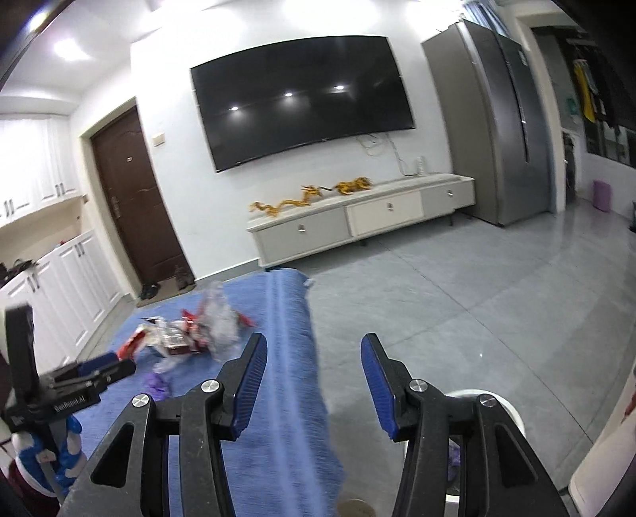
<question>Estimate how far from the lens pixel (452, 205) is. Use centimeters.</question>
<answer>Pixel (452, 205) sits 167.1 cm from the camera.</answer>
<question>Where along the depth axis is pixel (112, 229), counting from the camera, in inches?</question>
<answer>The camera is separated from pixel (112, 229) by 76.0 in.</answer>
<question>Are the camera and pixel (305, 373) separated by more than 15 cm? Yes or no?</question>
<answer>Yes.</answer>
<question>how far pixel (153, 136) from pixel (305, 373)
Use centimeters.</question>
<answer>distance from pixel (153, 136) to pixel (305, 373) is roughly 193.3 cm</answer>
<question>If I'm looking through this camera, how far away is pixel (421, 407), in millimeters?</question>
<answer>Seen from the camera, pixel (421, 407) lies at a depth of 66 mm.</answer>
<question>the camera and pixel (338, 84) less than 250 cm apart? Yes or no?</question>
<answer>Yes.</answer>
